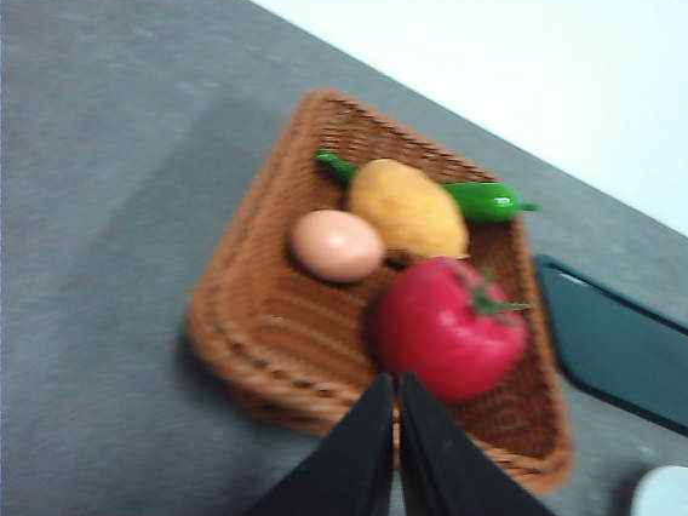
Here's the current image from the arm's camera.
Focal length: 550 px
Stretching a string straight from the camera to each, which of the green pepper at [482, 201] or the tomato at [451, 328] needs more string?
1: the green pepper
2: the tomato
1

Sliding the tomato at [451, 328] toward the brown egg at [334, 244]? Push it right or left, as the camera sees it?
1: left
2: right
1

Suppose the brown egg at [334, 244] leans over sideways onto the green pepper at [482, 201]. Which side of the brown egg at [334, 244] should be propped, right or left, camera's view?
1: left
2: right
2

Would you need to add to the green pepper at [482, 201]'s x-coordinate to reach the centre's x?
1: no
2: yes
1

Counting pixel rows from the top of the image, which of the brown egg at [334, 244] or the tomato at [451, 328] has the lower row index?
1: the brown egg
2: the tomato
1

